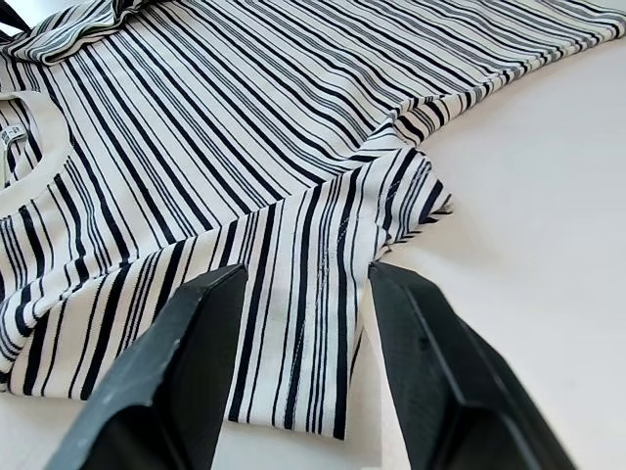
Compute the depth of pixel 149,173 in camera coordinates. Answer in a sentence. The depth is 18.8cm.
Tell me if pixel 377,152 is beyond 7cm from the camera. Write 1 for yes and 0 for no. 1
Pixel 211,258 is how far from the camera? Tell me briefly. Roughly 15.2cm from the viewpoint.
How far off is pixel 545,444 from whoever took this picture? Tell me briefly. About 4.7cm.
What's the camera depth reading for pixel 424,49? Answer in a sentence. It's about 22.3cm away.
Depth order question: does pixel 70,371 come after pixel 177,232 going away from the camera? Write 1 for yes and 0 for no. 0
